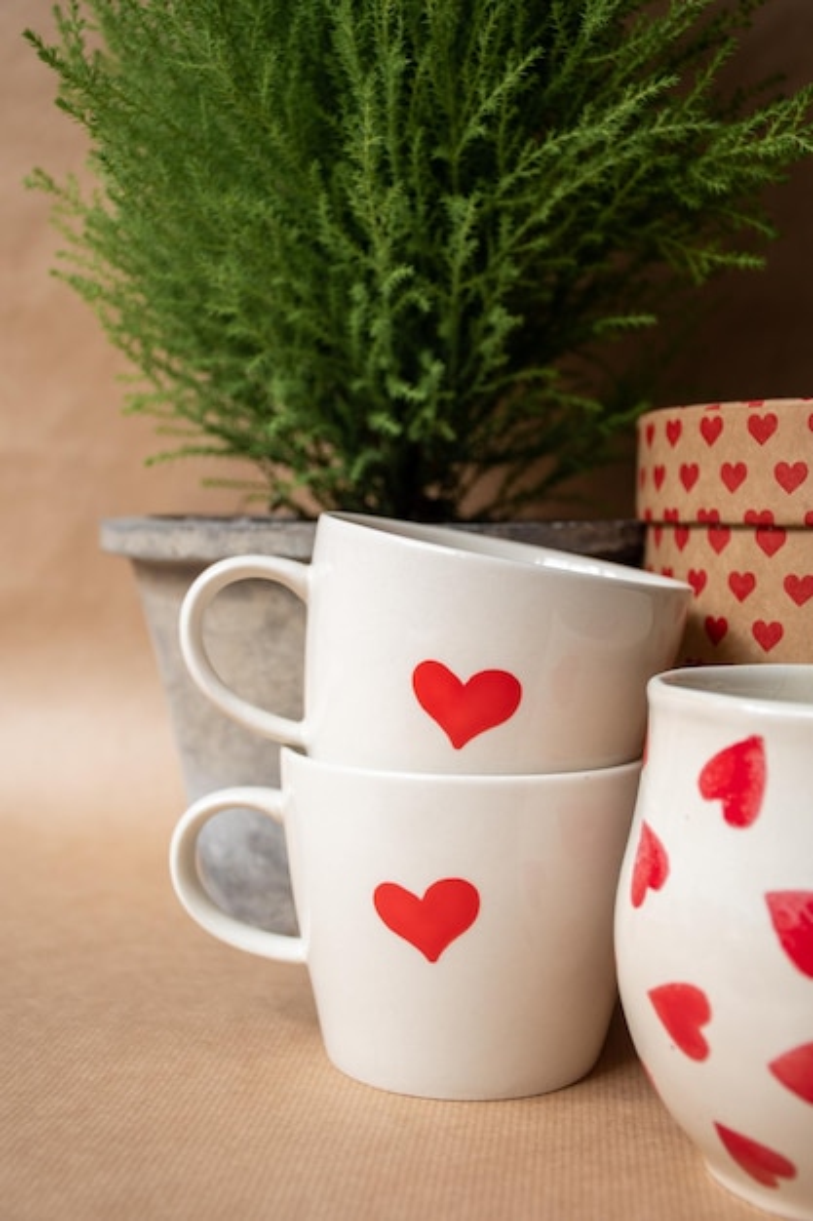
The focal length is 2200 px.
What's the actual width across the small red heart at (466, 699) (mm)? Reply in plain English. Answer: Roughly 25 mm.
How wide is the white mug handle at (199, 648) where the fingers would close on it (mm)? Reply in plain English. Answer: Something like 33 mm.
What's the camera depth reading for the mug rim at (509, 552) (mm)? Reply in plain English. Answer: Roughly 595 mm from the viewpoint.
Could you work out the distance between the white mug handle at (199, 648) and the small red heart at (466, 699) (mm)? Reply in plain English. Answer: It comes to 85 mm.
